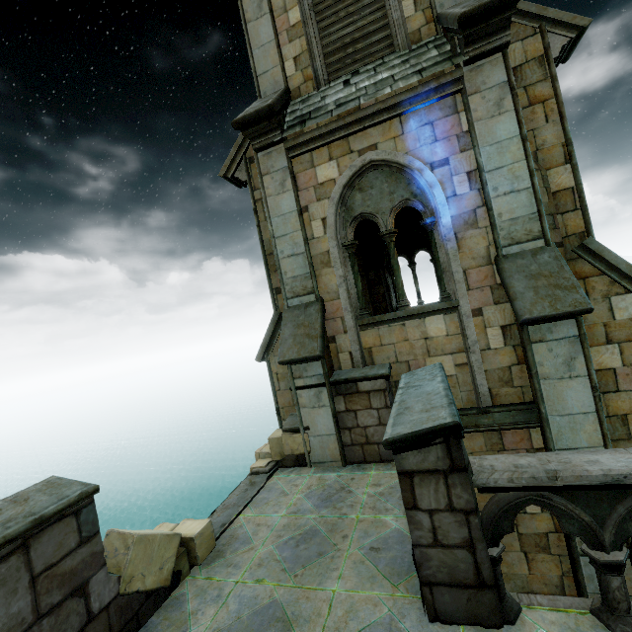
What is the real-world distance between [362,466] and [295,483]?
1.27 metres

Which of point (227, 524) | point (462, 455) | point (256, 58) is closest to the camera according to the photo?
point (462, 455)

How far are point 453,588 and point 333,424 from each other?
11.5 feet

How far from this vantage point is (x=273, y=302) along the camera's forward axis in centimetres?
784

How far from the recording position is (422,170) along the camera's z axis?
5840 mm

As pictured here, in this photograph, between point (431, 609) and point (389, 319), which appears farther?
point (389, 319)

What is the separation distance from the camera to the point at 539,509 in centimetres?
548

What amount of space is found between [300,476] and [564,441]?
4.41 meters

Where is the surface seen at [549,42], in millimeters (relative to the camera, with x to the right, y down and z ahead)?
(4232, -4948, 5727)

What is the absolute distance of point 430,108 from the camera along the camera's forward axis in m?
5.79

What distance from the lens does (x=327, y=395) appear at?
6.09m

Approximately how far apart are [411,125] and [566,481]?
234 inches

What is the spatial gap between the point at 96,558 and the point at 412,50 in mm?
9356

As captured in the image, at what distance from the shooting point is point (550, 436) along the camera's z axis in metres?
4.92

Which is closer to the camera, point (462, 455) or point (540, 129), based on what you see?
point (462, 455)

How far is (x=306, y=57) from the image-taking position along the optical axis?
730cm

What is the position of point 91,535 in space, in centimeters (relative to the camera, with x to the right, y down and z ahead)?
(-218, 213, 306)

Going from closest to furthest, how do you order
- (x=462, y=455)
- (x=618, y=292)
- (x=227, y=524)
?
(x=462, y=455)
(x=227, y=524)
(x=618, y=292)

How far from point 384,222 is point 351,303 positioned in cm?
172

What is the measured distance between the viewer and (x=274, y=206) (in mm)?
6801

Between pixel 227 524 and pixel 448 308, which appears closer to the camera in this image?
pixel 227 524

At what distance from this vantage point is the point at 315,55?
7.21 m

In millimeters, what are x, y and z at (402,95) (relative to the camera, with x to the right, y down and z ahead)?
(1574, -4021, 5758)
